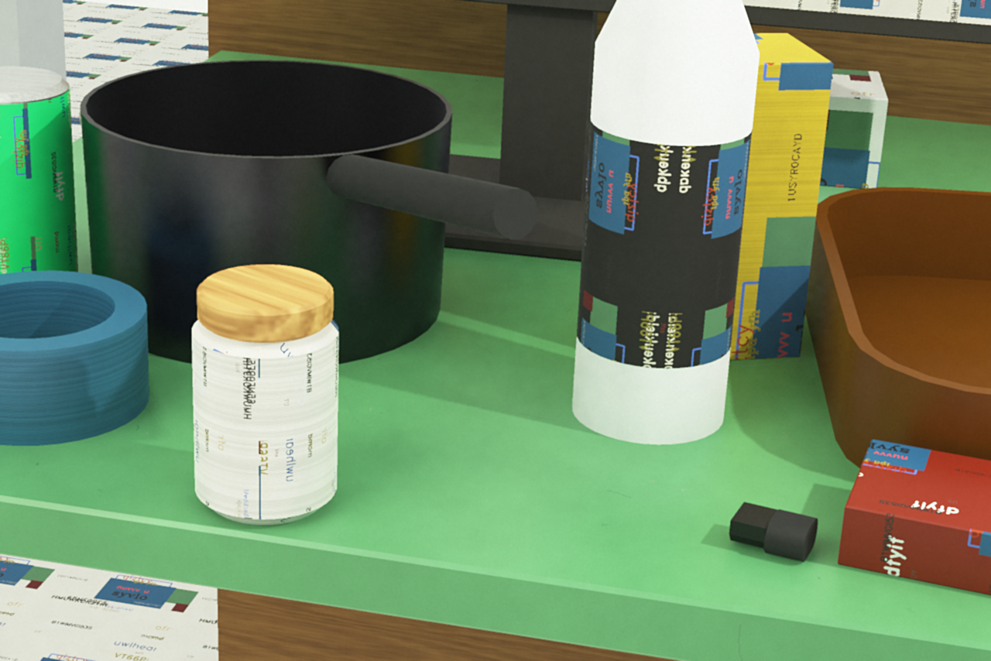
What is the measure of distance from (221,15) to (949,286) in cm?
73.3

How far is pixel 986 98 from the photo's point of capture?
57.22 inches

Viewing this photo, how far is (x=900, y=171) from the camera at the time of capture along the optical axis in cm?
133.2

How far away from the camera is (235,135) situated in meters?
1.096

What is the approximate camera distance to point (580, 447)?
88.0 centimetres

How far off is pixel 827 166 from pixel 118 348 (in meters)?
0.599

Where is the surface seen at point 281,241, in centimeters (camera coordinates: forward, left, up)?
(92.2, 10.8, 4.5)

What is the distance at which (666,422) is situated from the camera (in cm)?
88.3

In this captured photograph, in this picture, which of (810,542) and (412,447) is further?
(412,447)

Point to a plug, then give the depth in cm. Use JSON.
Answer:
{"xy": [774, 531], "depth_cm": 78.2}

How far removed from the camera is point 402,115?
106.6cm

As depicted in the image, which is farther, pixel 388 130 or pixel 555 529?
pixel 388 130

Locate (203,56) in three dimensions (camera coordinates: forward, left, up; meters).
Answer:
(5.298, 0.844, 0.790)

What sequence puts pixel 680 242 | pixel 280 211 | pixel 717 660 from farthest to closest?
pixel 280 211
pixel 680 242
pixel 717 660

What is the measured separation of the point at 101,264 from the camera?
38.41 inches

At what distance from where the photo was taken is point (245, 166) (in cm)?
90.5

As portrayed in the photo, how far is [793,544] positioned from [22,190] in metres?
0.465

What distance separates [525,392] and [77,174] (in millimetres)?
448
